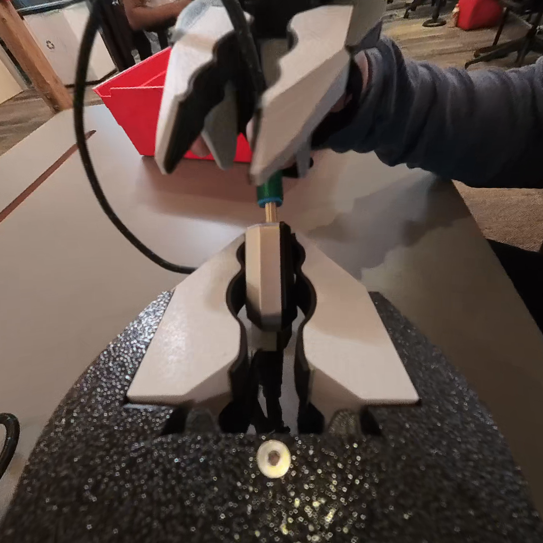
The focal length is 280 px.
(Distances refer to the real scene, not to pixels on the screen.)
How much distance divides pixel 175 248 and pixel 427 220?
25.9 cm

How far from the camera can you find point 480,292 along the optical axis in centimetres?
21.8

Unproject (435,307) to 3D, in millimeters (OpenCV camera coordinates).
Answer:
(125, 28, 215)

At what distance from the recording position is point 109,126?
56.3 cm

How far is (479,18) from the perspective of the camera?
8.956 feet

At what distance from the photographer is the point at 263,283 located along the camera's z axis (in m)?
0.096

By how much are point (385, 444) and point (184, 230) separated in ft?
0.986

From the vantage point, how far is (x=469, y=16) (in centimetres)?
274.6

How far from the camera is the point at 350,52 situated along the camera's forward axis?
0.105 metres

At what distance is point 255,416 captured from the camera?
11.8 cm

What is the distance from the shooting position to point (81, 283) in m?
0.286

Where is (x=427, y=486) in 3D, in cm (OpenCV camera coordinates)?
(2.6, 3.6, 4.7)

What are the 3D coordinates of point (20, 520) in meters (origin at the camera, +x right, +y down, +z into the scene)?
(-0.041, 0.041, 0.046)

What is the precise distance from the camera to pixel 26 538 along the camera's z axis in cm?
4.5

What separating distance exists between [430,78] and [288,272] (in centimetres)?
22.9

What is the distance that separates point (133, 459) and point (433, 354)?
0.072 meters
